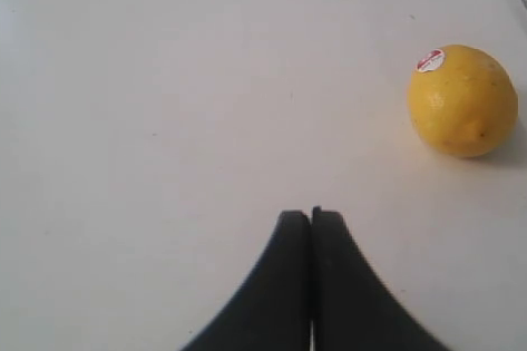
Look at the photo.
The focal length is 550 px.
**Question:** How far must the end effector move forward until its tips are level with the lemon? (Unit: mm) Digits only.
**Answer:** 152

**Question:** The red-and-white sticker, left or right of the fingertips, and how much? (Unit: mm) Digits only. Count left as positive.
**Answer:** -67

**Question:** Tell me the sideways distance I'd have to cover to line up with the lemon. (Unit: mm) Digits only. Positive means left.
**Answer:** -76

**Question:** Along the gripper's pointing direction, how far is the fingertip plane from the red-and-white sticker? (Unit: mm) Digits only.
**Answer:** 176

